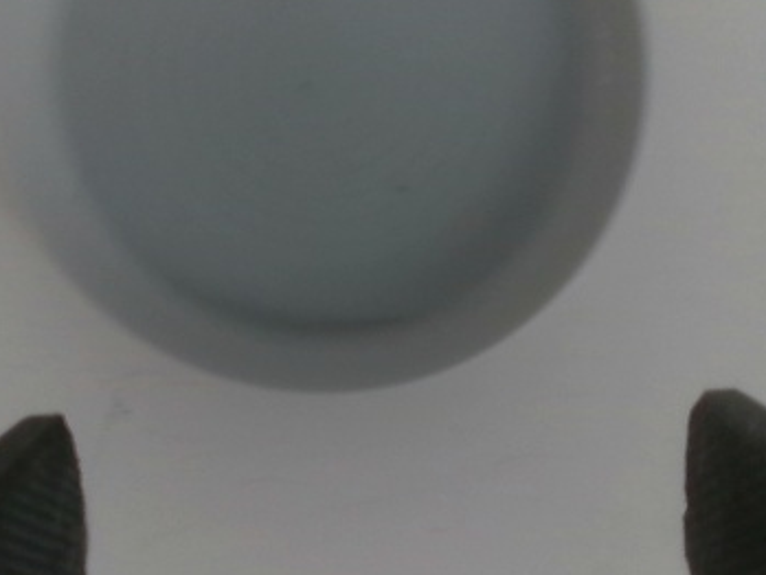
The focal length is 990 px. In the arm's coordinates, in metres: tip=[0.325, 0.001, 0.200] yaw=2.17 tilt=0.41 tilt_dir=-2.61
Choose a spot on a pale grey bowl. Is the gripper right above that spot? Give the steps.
Pale grey bowl: pixel (312, 91)
Spot straight below the gripper: (362, 355)
Error right in the image ≈ -0.013 m
Error up in the image ≈ 0.080 m
Image right, in the arm's axes = (cos(yaw), sin(yaw)) = (cos(2.17), sin(2.17)) = (-0.564, 0.826)
Image up, in the arm's axes = (-sin(yaw), cos(yaw)) = (-0.826, -0.564)
Move = error right * image right + error up * image up = -0.013 * (-0.564, 0.826) + 0.080 * (-0.826, -0.564) = (-0.059, -0.056) m
New position = tip + move = (0.325, 0.001) + (-0.059, -0.056) = (0.266, -0.055) m
Length of the move = sqrt((-0.059)^2 + (-0.056)^2) = 0.081 m
Lined up (within 0.02 m)? 0.081 >= 0.02, so no
